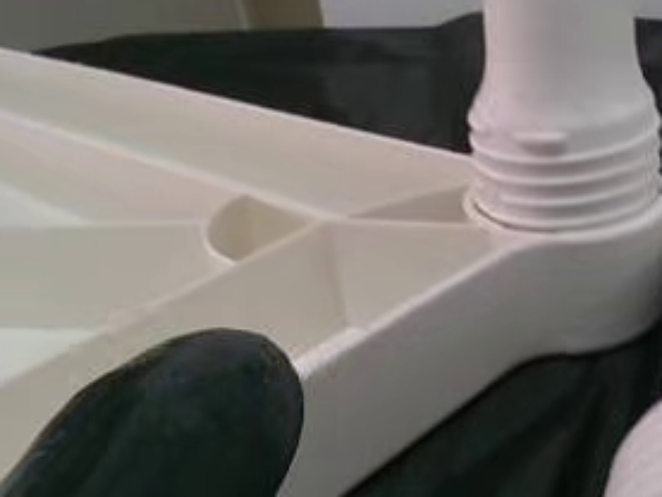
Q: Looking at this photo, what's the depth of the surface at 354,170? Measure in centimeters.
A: Roughly 29.9 centimeters
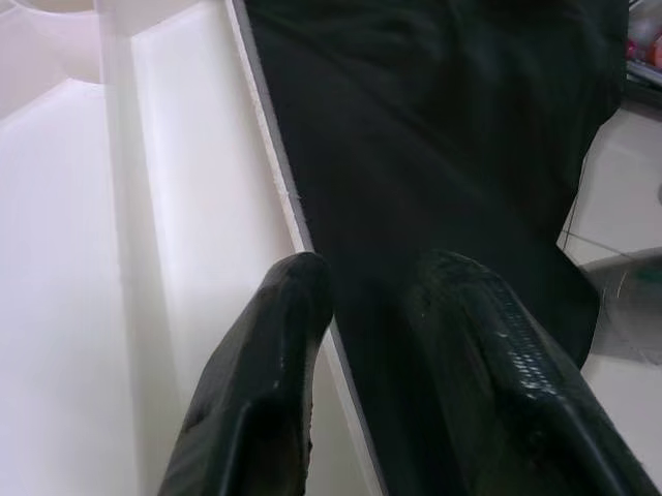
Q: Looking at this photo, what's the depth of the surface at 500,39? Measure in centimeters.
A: Roughly 24.3 centimeters
